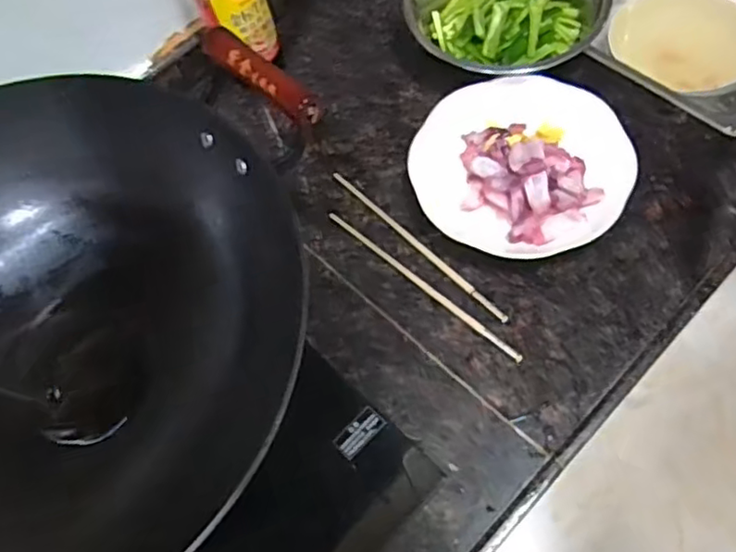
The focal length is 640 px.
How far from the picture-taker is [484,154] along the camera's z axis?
63.5 centimetres

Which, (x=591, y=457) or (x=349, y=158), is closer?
(x=349, y=158)

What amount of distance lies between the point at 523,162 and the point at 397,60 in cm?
22.6

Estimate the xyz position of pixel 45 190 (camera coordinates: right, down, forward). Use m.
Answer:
(-0.272, -0.072, 0.562)

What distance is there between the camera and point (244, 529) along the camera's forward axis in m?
0.513

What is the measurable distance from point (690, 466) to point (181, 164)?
3.729 ft

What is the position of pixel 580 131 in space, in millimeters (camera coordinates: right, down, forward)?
(212, -144, 634)

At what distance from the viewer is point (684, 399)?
1227mm

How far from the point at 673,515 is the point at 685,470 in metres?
0.089

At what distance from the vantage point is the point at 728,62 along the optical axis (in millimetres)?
932

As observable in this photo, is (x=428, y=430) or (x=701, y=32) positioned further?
(x=701, y=32)

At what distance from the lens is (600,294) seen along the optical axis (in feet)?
1.911

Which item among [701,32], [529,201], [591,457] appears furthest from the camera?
[591,457]

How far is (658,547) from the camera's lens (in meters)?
1.159

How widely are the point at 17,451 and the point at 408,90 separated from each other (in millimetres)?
515

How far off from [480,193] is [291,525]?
348mm

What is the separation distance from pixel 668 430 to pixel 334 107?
0.940 meters

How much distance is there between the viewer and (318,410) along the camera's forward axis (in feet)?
1.801

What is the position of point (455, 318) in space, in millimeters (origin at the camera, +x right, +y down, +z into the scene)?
(82, 39, 589)

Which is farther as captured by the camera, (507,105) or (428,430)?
(507,105)

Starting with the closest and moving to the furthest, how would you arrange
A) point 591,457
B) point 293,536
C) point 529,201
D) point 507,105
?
point 293,536, point 529,201, point 507,105, point 591,457

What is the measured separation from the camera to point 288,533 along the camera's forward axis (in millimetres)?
514

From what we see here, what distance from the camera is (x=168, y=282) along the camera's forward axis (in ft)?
1.686
